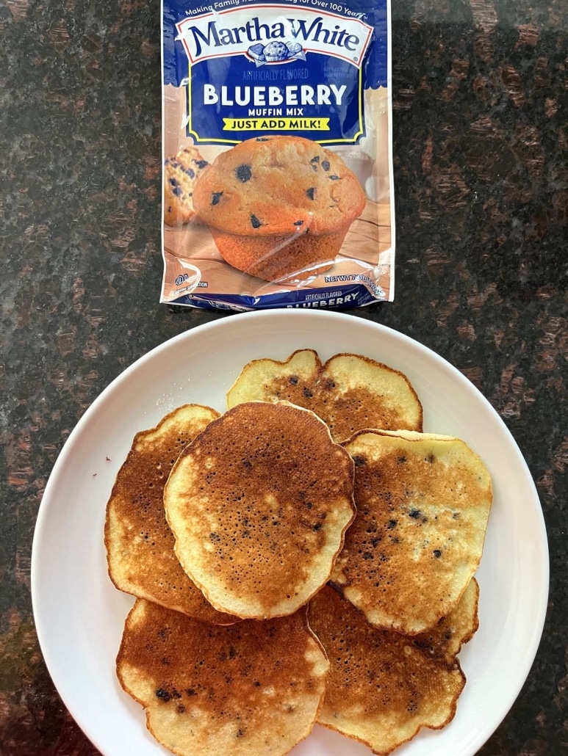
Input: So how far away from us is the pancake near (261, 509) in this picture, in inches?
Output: 15 inches
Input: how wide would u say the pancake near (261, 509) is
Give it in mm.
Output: 98 millimeters
